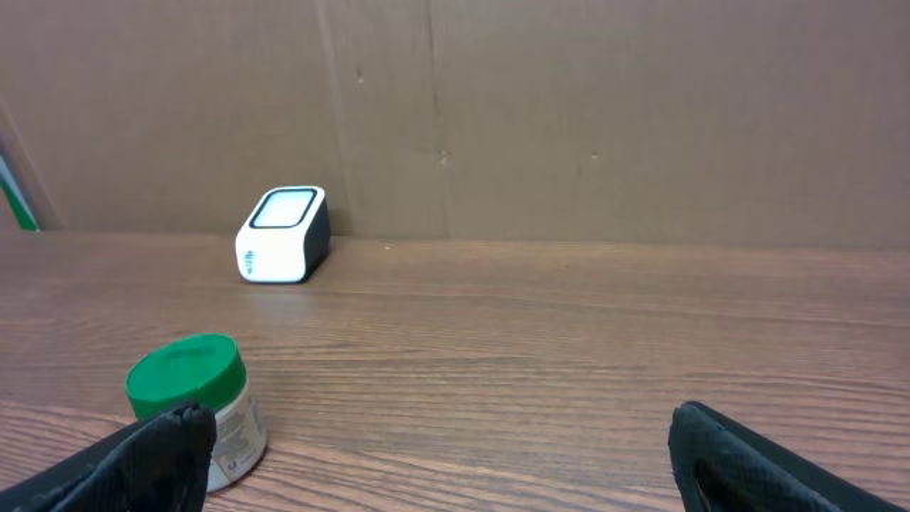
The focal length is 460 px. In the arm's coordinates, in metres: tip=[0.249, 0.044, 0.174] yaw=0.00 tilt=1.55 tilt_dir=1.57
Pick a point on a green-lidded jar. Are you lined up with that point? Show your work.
Green-lidded jar: pixel (194, 370)
Going straight down, the gripper lands: below the picture
Gap right in the picture ≈ -0.170 m
Gap up in the picture ≈ 0.154 m
Picture right, in the arm's axes = (cos(yaw), sin(yaw)) = (cos(0.00), sin(0.00)) = (1.000, 0.000)
Picture up, in the arm's axes = (-sin(yaw), cos(yaw)) = (0.000, 1.000)
Move = gap right × picture right + gap up × picture up = -0.170 × (1.000, 0.000) + 0.154 × (0.000, 1.000) = (-0.170, 0.154) m
New position = tip + move = (0.249, 0.044) + (-0.170, 0.154) = (0.079, 0.198) m
Distance to move = √((-0.170)² + 0.154²) = 0.229 m
Lined up (within 0.02 m)? 0.229 ≥ 0.02, so no
